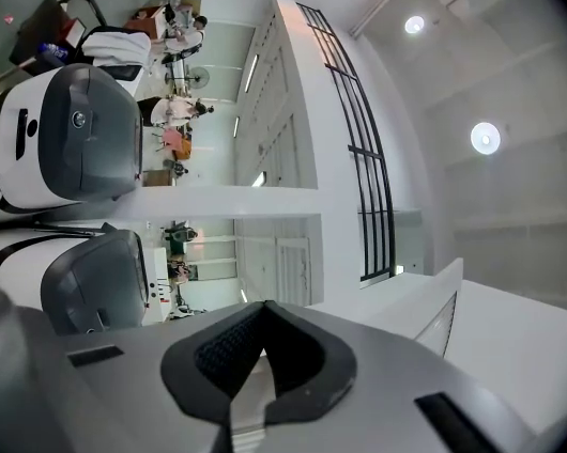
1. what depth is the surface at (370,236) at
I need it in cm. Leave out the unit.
189.9
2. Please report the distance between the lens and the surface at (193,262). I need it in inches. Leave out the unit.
218.6
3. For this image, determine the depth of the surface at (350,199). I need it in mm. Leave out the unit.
1481
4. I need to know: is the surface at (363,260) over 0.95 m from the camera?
Yes.
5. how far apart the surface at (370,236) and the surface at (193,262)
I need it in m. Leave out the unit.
5.944
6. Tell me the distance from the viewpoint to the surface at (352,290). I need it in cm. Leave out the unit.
145.5
